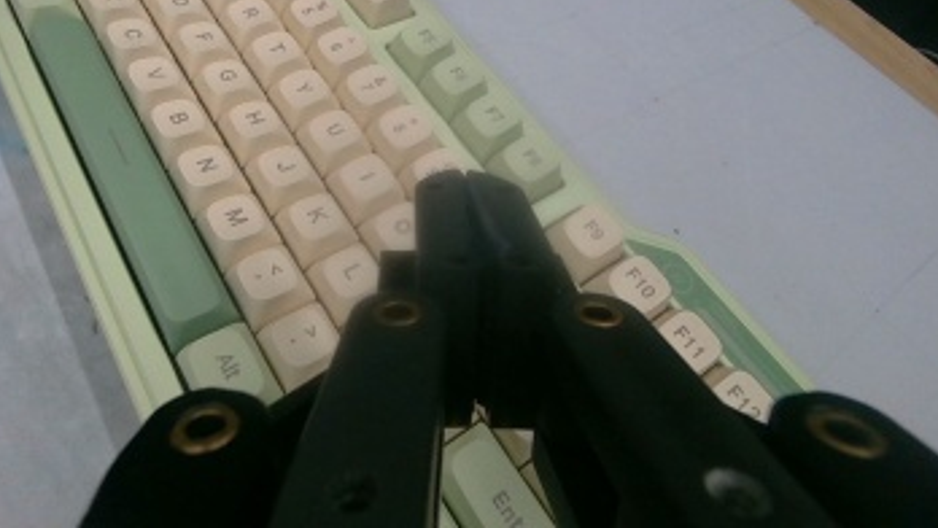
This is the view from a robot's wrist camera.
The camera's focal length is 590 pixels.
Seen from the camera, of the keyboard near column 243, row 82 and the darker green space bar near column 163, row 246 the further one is the keyboard.
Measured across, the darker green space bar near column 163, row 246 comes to 1.7cm.
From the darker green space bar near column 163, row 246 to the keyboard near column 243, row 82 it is 5.9cm.
